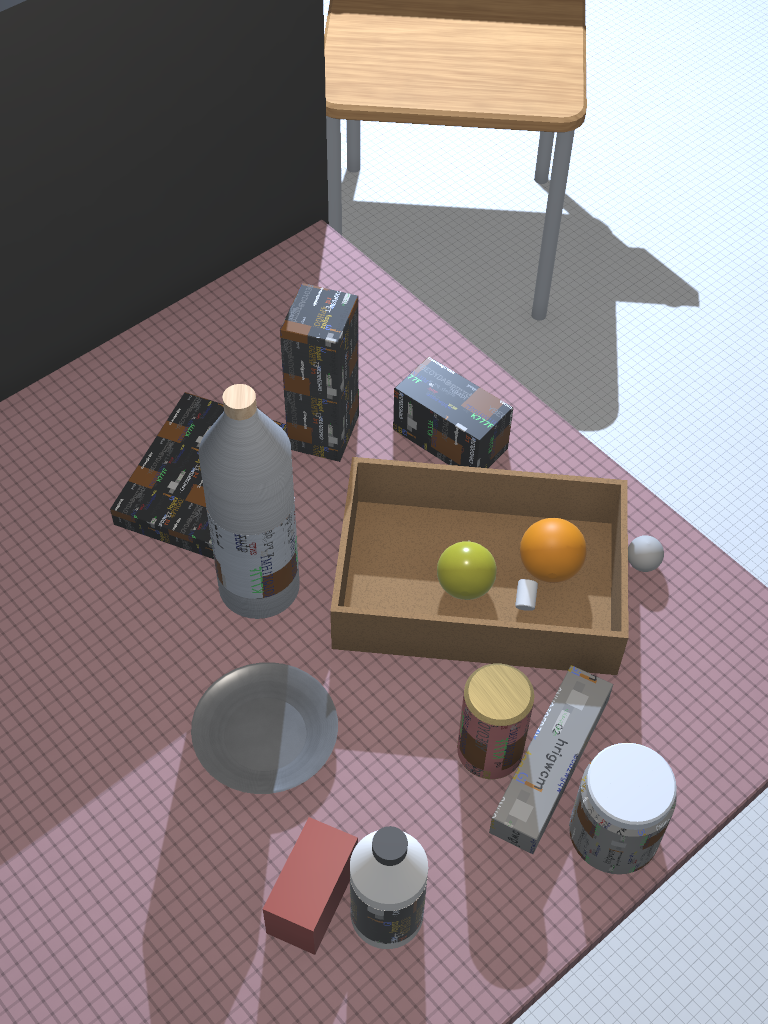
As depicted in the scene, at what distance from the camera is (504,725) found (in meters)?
1.289

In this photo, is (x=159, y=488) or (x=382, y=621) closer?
(x=382, y=621)

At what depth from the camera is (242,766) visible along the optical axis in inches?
54.51

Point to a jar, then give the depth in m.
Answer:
(623, 808), 1.245 m

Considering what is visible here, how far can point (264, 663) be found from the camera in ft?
4.709

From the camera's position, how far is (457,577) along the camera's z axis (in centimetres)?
146.1

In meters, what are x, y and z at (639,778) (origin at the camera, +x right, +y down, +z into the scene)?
(0.231, 0.241, 1.262)

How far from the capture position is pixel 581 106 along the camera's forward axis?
2.237 metres

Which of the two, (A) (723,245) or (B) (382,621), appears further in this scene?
(A) (723,245)

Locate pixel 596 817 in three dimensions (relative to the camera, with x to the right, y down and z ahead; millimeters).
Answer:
(192, 275, 1259)

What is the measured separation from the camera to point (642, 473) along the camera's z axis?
93.79 inches

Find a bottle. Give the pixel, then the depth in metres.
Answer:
(250, 507), 1.330 metres

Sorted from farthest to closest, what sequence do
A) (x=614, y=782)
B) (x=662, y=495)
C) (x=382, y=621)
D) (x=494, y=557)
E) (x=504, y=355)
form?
1. (x=504, y=355)
2. (x=662, y=495)
3. (x=494, y=557)
4. (x=382, y=621)
5. (x=614, y=782)

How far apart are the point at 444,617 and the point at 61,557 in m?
0.438

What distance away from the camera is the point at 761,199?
2797mm

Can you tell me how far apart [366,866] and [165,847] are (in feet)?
0.805

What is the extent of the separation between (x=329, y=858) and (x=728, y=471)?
52.93 inches

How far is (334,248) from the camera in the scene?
1.828m

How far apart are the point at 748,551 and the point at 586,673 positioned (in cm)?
96.3
